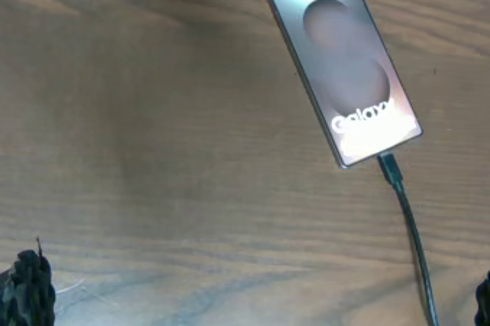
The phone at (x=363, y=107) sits 29 centimeters from the gripper's fingertips.
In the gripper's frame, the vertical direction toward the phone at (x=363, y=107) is down.
